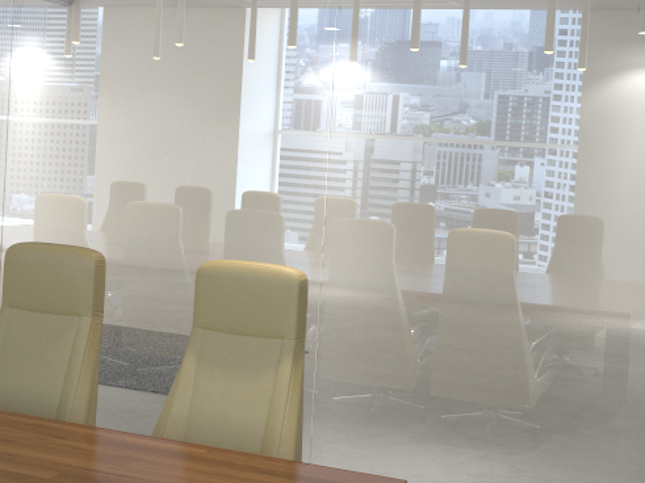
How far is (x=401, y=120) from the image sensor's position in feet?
18.9

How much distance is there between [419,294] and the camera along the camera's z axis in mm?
5759

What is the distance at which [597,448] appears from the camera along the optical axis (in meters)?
5.46

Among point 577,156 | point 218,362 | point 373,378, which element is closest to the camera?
point 218,362

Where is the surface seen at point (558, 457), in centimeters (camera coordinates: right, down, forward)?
(111, 101, 553)

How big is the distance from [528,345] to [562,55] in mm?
1378

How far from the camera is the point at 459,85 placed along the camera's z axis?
5630 mm

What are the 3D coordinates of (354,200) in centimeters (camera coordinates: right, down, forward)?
(16, -21, 587)

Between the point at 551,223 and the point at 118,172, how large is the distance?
2389mm

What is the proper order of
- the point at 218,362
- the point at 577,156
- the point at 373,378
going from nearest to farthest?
the point at 218,362 < the point at 577,156 < the point at 373,378

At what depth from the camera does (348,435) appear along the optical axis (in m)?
5.94

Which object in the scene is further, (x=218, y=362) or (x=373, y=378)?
(x=373, y=378)

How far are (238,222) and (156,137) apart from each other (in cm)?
67

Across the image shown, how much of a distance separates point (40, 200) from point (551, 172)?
2.90 m

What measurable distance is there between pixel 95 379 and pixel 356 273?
1847 millimetres

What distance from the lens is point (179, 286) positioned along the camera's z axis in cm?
627

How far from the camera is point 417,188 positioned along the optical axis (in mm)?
5737

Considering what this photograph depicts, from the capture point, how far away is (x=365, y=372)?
5.89m

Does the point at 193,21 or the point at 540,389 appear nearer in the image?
the point at 540,389

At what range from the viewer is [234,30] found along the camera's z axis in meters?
6.08

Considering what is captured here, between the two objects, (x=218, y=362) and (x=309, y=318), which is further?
(x=309, y=318)

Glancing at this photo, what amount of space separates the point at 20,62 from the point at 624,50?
337 cm

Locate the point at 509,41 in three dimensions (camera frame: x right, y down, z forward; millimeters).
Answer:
(889, -955, 5528)
